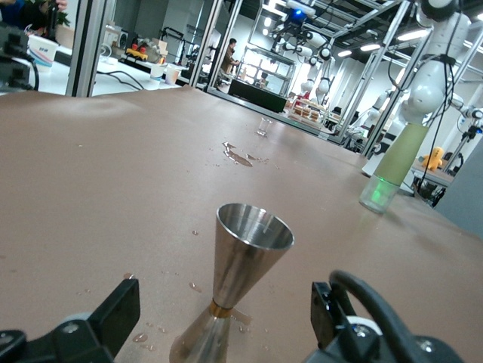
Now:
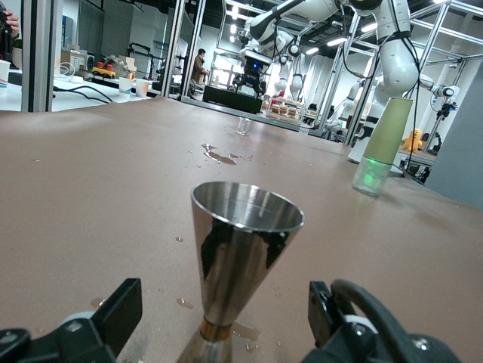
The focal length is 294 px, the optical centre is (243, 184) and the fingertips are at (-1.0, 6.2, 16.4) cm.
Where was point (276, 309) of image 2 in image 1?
[268, 303]
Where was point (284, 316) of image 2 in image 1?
[274, 309]
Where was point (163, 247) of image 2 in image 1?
[181, 238]
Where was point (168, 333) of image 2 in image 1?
[181, 309]
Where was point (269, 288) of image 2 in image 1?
[265, 285]
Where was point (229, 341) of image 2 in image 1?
[228, 320]
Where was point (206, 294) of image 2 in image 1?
[216, 283]
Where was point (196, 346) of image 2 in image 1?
[204, 320]
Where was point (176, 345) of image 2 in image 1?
[186, 318]
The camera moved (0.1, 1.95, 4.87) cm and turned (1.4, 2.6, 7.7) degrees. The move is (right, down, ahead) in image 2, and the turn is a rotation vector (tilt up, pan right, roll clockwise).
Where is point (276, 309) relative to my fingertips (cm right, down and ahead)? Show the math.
Match in image 1: (268, 303)
Lens distortion: small
Without the rotation = (268, 303) rotated by (-1.4, -2.6, -7.7) degrees = (271, 307)
Disparity in x = 271 - 276 = -5 px, too small to triangulate
Depth by eye ≈ 24.3 cm
Right of the camera = (x - centre x) × depth / focal length = (276 - 243) × 24.3 / 294 = 2.7 cm
Down from the camera = (y - centre y) × depth / focal length = (309 - 184) × 24.3 / 294 = 10.3 cm
From the fingertips = (right, down, depth) - fingertips = (2.7, 10.3, 24.3) - (-1.0, 6.2, 16.4) = (3.7, 4.1, 7.9) cm
Is that point where the fingertips would close? no
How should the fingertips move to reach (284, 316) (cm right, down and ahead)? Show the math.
Match in image 1: (274, 309)
Lens distortion: small
Without the rotation = (274, 309) rotated by (-1.4, -2.6, -7.7) degrees = (278, 312)
Disparity in x = 278 - 284 = -6 px, too small to triangulate
Depth by eye ≈ 23.7 cm
Right of the camera = (x - centre x) × depth / focal length = (284 - 243) × 23.7 / 294 = 3.3 cm
Down from the camera = (y - centre y) × depth / focal length = (316 - 184) × 23.7 / 294 = 10.6 cm
From the fingertips = (right, down, depth) - fingertips = (3.3, 10.6, 23.7) - (-1.0, 6.2, 16.4) = (4.3, 4.4, 7.3) cm
Is that point where the fingertips would close? no
